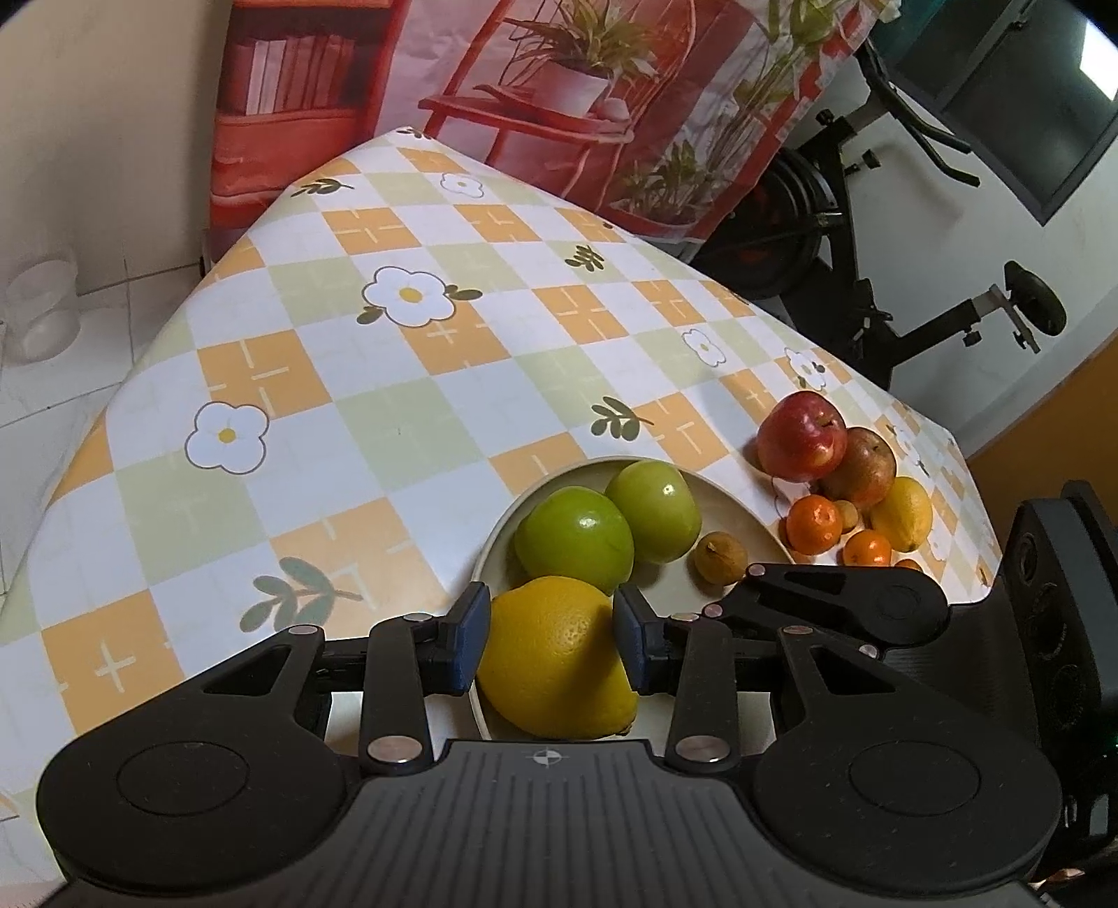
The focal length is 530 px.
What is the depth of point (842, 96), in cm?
97.9
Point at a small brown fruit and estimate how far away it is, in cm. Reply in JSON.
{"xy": [720, 559], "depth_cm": 24.9}
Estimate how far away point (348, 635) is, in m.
0.181
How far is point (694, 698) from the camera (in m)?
0.073
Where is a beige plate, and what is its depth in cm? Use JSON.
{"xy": [673, 587], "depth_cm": 25.2}
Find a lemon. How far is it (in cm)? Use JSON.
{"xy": [902, 518], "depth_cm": 34.1}
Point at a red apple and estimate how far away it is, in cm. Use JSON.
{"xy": [801, 439], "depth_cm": 30.8}
